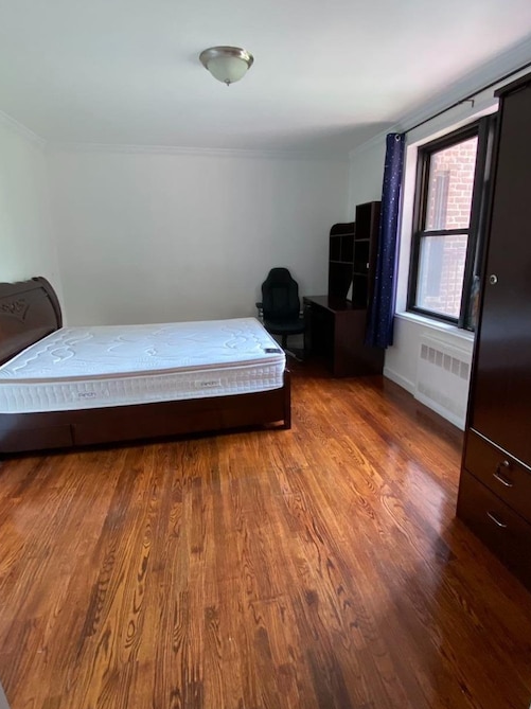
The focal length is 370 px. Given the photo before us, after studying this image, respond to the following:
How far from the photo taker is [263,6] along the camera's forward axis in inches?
62.8

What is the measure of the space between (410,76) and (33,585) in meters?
3.45

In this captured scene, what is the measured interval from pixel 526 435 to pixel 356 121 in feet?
9.64

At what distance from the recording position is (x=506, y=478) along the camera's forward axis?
1.62 m

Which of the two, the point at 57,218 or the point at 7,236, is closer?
the point at 7,236

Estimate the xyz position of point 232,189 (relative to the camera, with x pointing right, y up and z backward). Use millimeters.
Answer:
(-380, 1945, -4255)

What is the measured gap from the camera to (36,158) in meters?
3.63

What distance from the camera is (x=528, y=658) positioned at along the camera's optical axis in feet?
4.37

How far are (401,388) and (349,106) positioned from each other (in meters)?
2.51

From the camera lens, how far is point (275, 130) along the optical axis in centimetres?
343

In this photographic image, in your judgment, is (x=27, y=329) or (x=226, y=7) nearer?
(x=226, y=7)

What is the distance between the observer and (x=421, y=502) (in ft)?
6.84

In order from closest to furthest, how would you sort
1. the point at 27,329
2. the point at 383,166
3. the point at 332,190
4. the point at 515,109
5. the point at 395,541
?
the point at 515,109, the point at 395,541, the point at 27,329, the point at 383,166, the point at 332,190

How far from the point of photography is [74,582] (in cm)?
165

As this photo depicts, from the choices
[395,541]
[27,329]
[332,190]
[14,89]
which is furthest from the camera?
[332,190]

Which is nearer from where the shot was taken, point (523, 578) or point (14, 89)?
point (523, 578)

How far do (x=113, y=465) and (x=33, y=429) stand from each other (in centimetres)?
58

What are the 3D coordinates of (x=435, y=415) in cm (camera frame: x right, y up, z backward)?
(139, -49, -307)

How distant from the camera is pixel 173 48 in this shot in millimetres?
1933

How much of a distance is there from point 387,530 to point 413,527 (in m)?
0.14

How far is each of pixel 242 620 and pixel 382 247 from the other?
120 inches

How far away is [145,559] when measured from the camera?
176 centimetres

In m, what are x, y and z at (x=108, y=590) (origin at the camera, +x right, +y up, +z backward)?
(-0.65, -0.97, -1.61)
